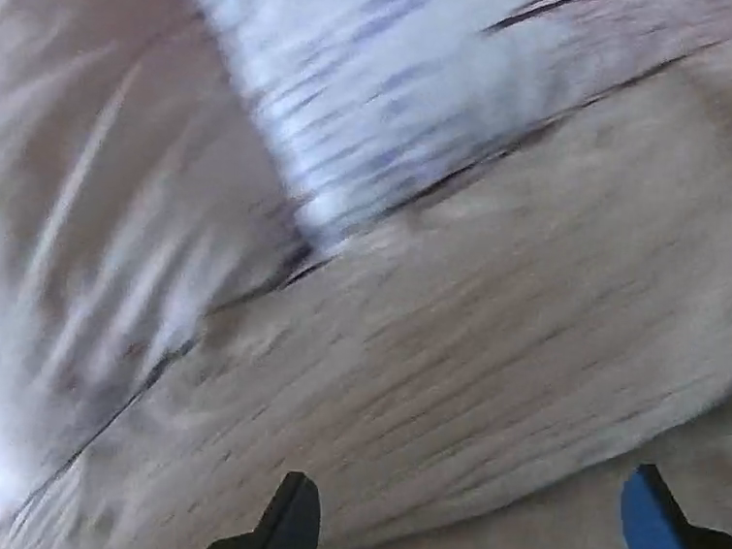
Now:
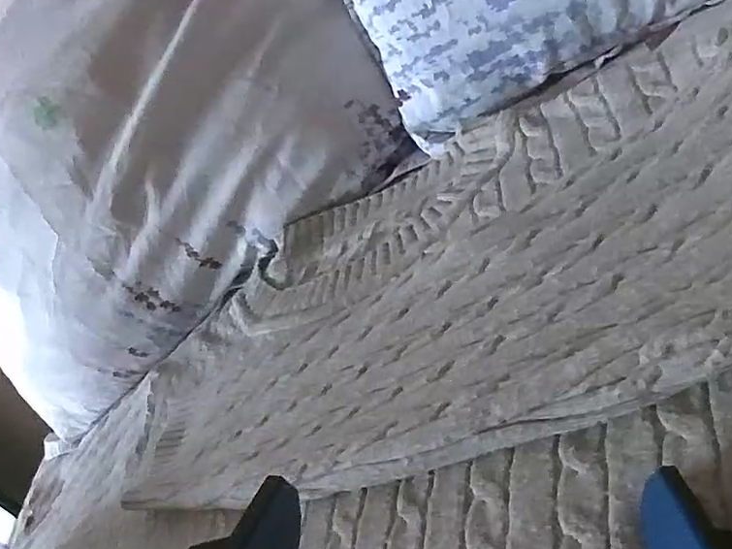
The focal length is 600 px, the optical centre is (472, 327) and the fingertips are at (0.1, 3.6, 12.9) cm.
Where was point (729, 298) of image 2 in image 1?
[583, 407]
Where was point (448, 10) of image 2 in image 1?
[348, 116]
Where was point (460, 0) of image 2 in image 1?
[360, 106]
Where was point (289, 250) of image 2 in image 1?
[206, 342]
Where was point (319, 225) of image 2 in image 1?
[233, 318]
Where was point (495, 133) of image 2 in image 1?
[391, 234]
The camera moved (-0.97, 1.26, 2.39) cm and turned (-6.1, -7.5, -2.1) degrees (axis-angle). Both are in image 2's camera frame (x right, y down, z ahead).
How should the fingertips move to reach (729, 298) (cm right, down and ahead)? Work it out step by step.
Match in image 1: (583, 407)
Lens distortion: too large to triangulate
Depth: about 14.0 cm
Right of the camera: about 6.4 cm
Down from the camera: about -0.7 cm
Offset = (right, down, depth) - fingertips = (6.4, -0.7, 14.0) - (0.1, 3.6, 12.9) = (6.3, -4.3, 1.1) cm
Would the fingertips close on that exact spot? no
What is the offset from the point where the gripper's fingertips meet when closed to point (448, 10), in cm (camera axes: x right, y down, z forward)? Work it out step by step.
Match in image 1: (348, 116)
Lens distortion: too large to triangulate
Depth: about 26.3 cm
Right of the camera: about -1.2 cm
Down from the camera: about -15.5 cm
Offset = (right, down, depth) - fingertips = (-1.2, -15.5, 26.3) - (0.1, 3.6, 12.9) = (-1.3, -19.1, 13.4) cm
Would the fingertips close on that exact spot? no
